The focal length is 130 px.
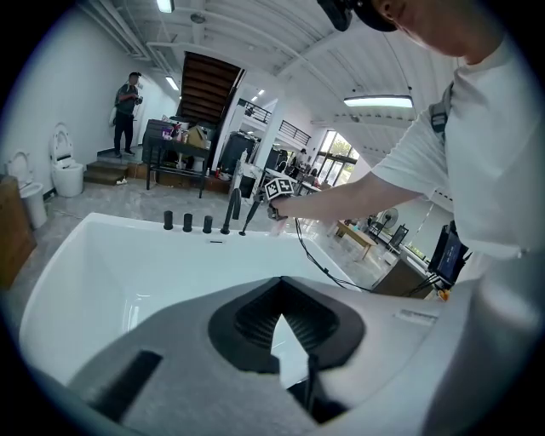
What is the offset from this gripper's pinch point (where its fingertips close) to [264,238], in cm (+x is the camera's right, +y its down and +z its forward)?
(-8.3, 9.3, 70.4)

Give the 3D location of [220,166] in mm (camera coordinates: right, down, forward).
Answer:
(-1257, -1136, 2708)

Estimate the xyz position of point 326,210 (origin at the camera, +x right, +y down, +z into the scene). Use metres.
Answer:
(0.153, -0.016, 0.375)

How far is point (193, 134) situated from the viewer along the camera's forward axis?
6.218 ft

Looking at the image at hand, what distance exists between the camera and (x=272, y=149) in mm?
2978

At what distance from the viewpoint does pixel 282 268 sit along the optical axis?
65.5cm

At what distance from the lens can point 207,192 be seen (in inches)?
97.76

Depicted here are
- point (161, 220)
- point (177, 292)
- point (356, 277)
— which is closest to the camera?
point (177, 292)

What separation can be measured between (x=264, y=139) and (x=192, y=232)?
101.01 inches

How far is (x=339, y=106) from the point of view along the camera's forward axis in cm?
234.0

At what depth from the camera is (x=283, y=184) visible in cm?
48.1

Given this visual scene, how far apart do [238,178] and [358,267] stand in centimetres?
278.1

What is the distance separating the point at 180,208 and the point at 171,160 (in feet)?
4.259

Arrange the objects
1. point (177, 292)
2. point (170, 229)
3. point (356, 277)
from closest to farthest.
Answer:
1. point (177, 292)
2. point (170, 229)
3. point (356, 277)

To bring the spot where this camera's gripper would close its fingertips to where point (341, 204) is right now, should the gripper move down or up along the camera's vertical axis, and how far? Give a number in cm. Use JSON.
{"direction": "up", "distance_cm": 8.5}

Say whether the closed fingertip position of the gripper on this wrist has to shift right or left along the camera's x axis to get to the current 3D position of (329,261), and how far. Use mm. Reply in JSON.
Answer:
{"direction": "right", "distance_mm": 373}

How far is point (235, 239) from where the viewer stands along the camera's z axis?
2.301 ft

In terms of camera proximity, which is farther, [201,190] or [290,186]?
[201,190]

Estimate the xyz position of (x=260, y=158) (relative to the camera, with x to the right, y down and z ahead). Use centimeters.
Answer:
(-34.4, -123.9, 263.6)

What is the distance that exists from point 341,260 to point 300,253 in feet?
5.652

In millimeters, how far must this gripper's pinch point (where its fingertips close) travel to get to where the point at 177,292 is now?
453

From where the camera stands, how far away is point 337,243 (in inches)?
108.57

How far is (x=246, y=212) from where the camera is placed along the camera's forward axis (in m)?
2.379

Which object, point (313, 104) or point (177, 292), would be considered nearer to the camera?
point (177, 292)

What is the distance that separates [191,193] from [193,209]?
0.628 metres

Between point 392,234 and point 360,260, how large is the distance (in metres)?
3.266

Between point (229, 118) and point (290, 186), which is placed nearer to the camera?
point (290, 186)
